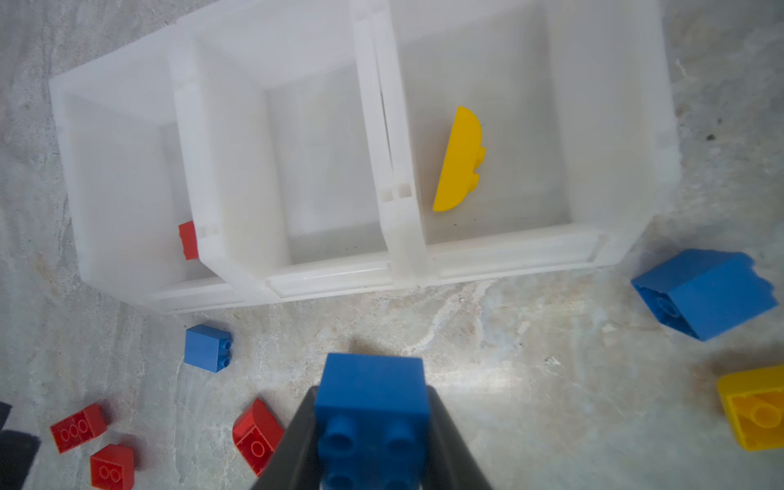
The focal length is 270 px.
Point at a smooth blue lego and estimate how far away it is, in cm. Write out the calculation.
Pixel: (371, 399)
Edges: (317, 421), (428, 421)
Apparent size = 428 - 317 = 111 px
True size ≈ 3.1 cm
Depth = focal length × true size / apparent size = 270 × 3.1 / 111 = 7.5 cm
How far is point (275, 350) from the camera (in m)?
0.258
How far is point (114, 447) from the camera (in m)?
0.301
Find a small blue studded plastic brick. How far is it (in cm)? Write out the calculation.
Pixel: (208, 342)
Edges: (185, 346), (229, 350)
Apparent size = √((229 - 185)² + (350 - 346)²) = 44 px
True size ≈ 4.4 cm
Depth = focal length × true size / apparent size = 270 × 4.4 / 44 = 27.0 cm
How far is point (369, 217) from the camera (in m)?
0.229
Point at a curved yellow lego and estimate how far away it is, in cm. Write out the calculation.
Pixel: (458, 181)
Edges: (444, 158), (478, 166)
Apparent size = √((478 - 444)² + (166 - 158)²) = 35 px
True size ≈ 2.2 cm
Depth = focal length × true size / apparent size = 270 × 2.2 / 35 = 17.0 cm
